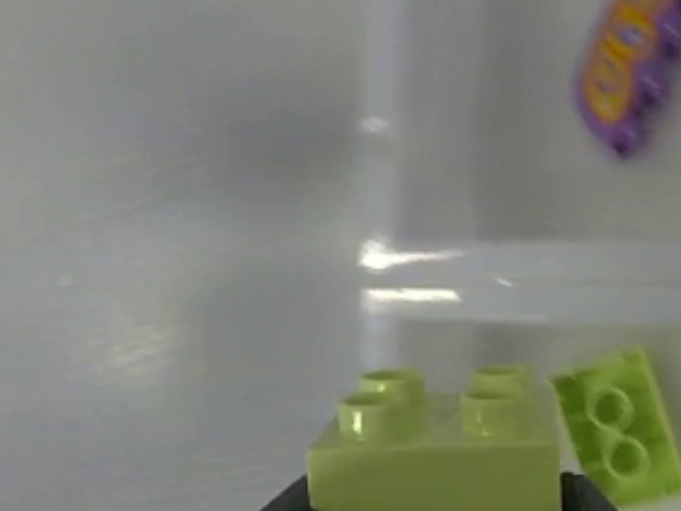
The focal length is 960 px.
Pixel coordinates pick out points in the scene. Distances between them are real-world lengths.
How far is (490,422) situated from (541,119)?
202mm

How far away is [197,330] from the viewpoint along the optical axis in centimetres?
35.9

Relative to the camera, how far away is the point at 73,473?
0.38 meters

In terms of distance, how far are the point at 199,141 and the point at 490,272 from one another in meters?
0.16

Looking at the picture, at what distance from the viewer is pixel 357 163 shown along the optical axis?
0.34 m

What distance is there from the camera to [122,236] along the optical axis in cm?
37.4

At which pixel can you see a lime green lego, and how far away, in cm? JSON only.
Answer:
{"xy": [435, 480], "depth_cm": 12.3}

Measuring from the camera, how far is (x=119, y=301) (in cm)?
37.2

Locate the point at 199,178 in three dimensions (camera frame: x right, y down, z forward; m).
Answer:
(-0.050, -0.027, 0.363)

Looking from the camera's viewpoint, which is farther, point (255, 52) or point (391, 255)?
point (255, 52)

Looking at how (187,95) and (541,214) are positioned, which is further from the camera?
(187,95)

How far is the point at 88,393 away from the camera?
0.38 m

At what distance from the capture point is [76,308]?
380mm

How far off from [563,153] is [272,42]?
4.44 inches

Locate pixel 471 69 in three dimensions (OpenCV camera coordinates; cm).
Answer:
(4.4, -6.1, 32.3)

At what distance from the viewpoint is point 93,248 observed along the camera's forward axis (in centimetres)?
37.8

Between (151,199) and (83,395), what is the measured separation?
0.08 m

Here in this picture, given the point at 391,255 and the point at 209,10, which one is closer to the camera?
the point at 391,255
